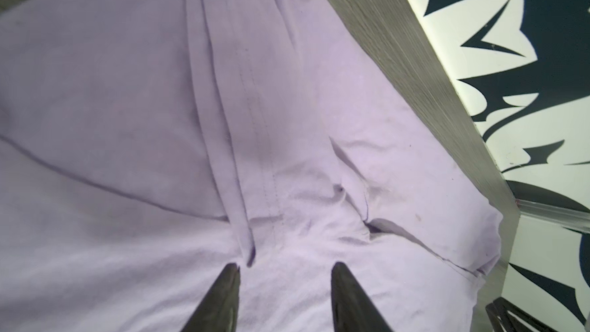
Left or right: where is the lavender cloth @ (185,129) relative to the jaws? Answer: left
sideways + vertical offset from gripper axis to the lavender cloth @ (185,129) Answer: left 0.053 metres, then up 0.042 metres
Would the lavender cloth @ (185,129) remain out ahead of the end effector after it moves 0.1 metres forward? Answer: no
